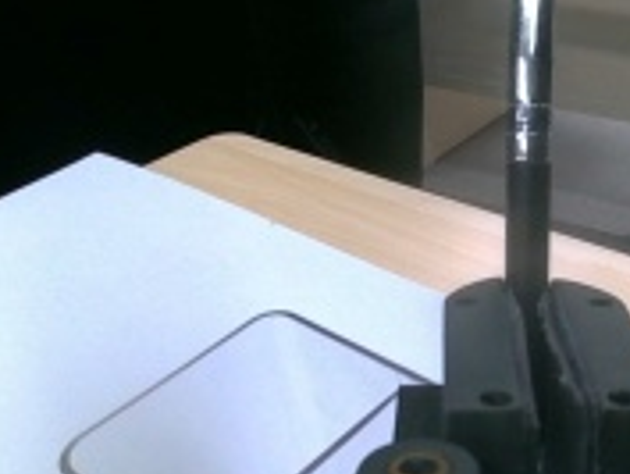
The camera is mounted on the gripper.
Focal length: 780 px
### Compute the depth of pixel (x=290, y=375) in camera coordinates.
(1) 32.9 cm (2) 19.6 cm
2

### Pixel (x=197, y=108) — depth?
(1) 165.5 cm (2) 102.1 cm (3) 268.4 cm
2

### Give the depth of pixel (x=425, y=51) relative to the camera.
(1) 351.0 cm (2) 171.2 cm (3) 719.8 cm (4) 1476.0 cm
2

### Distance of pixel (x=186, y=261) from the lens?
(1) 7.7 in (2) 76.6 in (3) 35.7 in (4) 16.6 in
4

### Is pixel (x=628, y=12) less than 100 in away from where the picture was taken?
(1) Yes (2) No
1

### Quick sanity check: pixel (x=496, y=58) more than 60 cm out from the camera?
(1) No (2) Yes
2

